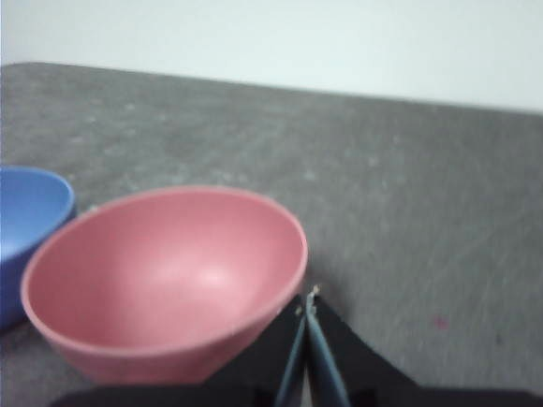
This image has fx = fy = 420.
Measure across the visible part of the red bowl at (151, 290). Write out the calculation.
True size ≈ 13.8 cm
Edge pixels: (21, 286), (300, 282)
Size in the image = √((300 − 21)² + (286 − 282)²) = 279 px
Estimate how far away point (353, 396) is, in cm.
7.3
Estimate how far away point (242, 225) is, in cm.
30.0
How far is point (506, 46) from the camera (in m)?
0.666
